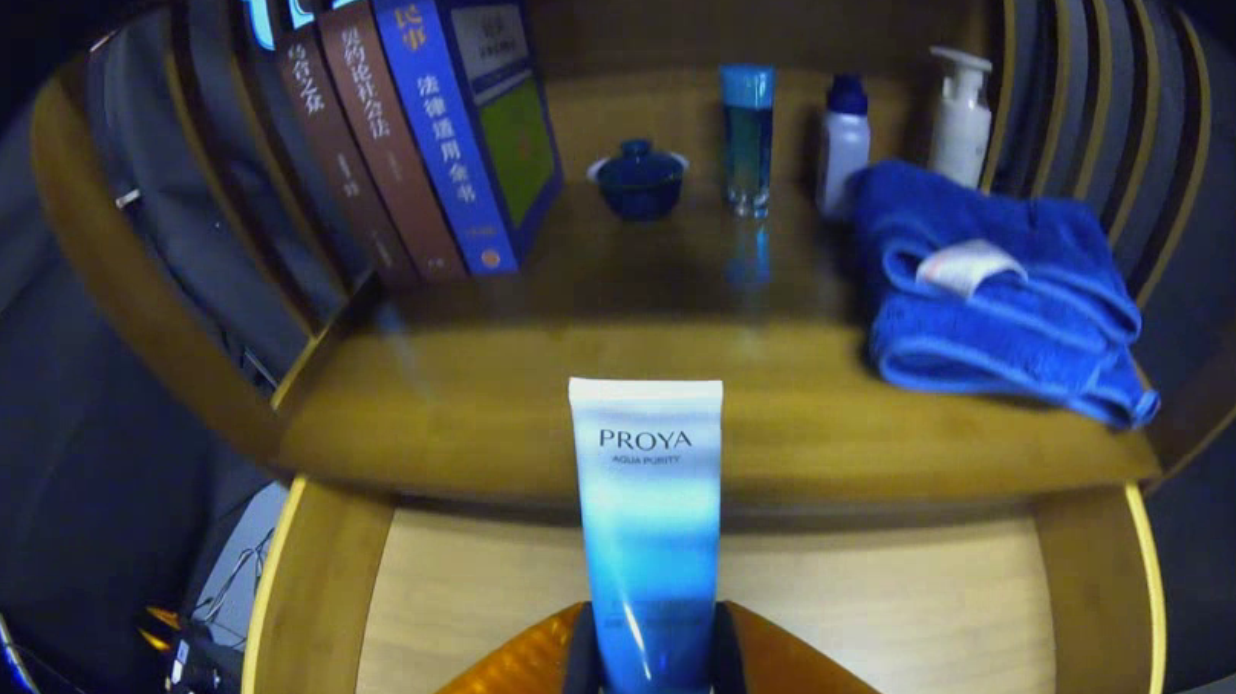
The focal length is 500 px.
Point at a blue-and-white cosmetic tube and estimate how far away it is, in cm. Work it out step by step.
Position in the image: (647, 531)
Endpoints: (587, 564), (718, 566)
Size in the image = sqrt((718 - 587)**2 + (566 - 564)**2) = 131 px
True size ~ 3.6 cm
Depth = focal length * true size / size in the image = 500 * 3.6 / 131 = 13.7 cm
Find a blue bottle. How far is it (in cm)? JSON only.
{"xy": [747, 138], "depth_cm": 29.1}
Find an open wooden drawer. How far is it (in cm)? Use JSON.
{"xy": [892, 592], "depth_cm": 27.1}
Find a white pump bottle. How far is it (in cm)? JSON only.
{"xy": [961, 118], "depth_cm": 24.3}
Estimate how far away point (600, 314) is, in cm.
29.0
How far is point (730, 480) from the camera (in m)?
0.211
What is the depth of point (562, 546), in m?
0.317
